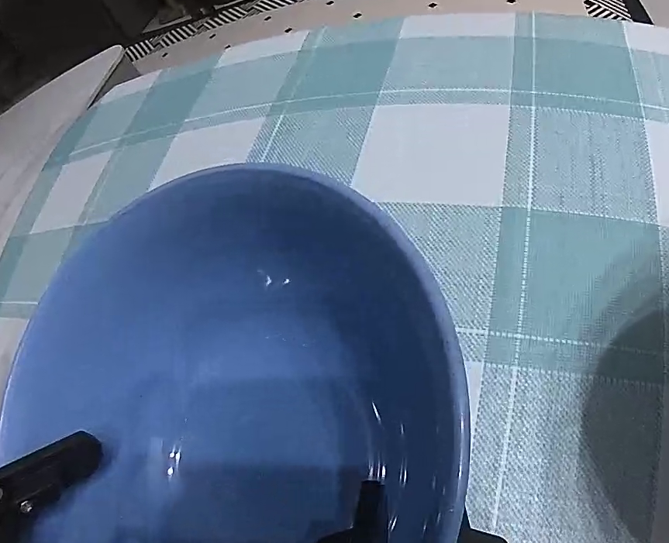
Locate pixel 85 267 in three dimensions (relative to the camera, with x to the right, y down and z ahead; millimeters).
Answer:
(-92, -6, 159)

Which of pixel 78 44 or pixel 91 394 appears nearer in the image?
pixel 91 394

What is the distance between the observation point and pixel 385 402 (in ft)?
0.477

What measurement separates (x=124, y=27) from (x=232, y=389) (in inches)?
75.94

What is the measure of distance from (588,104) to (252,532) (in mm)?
265

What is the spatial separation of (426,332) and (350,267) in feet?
0.132

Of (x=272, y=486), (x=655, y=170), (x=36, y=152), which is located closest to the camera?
(x=272, y=486)

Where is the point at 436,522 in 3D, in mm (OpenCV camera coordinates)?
(19, 48, 81)

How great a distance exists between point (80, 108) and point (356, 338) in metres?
0.719

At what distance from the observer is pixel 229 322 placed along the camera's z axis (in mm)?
178

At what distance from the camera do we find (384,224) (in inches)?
4.63

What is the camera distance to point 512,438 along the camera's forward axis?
0.521ft

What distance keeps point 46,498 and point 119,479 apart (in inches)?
1.55

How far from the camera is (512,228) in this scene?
0.661 ft

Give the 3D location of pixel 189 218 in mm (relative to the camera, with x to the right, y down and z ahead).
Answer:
(-50, -20, 158)

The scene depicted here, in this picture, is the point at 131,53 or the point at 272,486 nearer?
the point at 272,486

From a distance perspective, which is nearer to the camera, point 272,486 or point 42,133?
point 272,486

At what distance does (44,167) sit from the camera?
41.0 centimetres

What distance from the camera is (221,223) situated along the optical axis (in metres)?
0.159

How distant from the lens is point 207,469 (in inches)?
6.85

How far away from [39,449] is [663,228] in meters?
0.268

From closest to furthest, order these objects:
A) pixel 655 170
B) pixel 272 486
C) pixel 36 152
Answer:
pixel 272 486 < pixel 655 170 < pixel 36 152

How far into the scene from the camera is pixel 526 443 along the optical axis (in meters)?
0.156
